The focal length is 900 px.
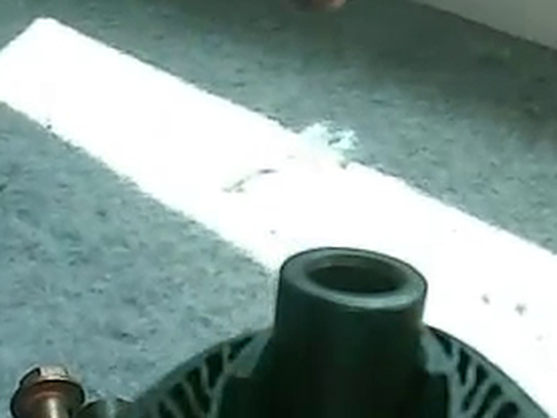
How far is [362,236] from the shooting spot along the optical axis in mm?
361

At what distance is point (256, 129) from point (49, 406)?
0.19 metres

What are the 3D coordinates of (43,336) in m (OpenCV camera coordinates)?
(-0.078, 0.042, 0.316)

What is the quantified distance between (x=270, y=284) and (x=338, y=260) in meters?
0.22

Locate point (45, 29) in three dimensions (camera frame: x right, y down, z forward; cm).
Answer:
(-12.8, -10.0, 52.0)

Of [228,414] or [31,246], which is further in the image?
[31,246]

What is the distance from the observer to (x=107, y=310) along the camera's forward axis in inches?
12.86

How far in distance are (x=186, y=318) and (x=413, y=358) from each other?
8.62 inches

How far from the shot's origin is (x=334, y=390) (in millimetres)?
107

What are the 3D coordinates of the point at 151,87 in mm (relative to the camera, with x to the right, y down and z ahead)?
(-63, -61, 465)

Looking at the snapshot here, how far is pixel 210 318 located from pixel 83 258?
60 millimetres

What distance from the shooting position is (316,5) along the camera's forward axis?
111 millimetres

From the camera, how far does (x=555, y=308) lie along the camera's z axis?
0.33 meters

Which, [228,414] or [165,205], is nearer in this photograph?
[228,414]

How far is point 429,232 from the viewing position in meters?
0.36

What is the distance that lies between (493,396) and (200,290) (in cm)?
23.5

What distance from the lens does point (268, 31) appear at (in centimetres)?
52.4

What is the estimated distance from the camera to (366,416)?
108 millimetres

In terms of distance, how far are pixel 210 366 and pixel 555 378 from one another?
0.690 feet

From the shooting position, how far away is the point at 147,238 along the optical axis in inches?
14.18
